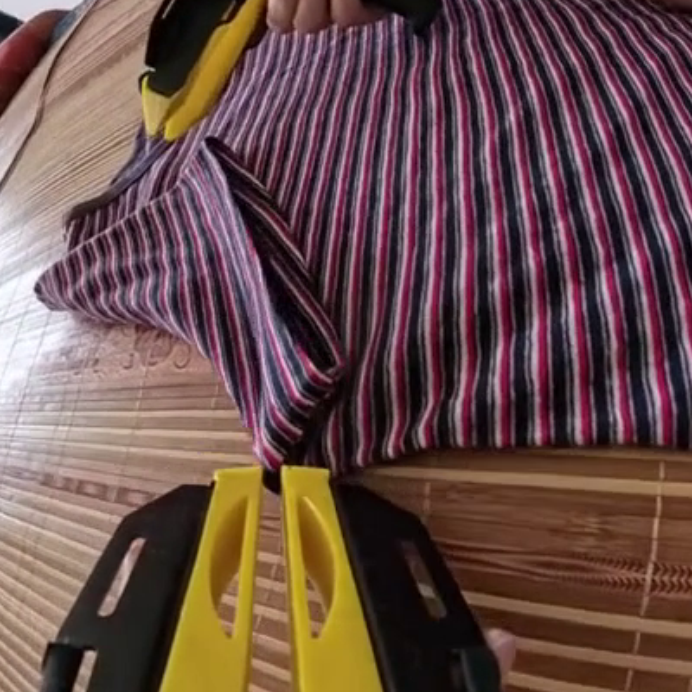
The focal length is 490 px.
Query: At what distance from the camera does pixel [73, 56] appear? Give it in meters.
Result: 0.877m
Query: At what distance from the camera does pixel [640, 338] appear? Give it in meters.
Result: 0.167m
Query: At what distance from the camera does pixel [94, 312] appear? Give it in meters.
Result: 0.351m
